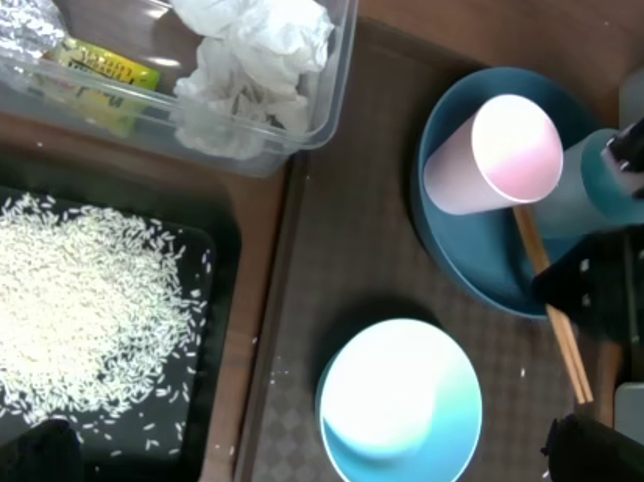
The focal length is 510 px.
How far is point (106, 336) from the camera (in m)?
0.323
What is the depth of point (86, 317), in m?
0.321
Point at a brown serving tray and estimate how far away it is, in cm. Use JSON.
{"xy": [357, 278], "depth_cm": 38.6}
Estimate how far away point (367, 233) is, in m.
0.395
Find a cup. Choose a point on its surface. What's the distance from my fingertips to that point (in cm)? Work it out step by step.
Where the fingertips would meet: at (305, 445), depth ≈ 9.5 cm
Cup: at (491, 170), depth ≈ 36.3 cm
Ahead = object depth − fingertip depth = 36.3 − 9.5 = 26.8 cm
Right of the fingertips ≈ 13.1 cm
Down from the fingertips ≈ -10.2 cm
Total distance = √(ahead² + right² + down²) = √(26.8² + 13.1² + (-10.2)²) = 31.5 cm
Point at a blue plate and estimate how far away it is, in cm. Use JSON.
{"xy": [471, 242], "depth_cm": 41.9}
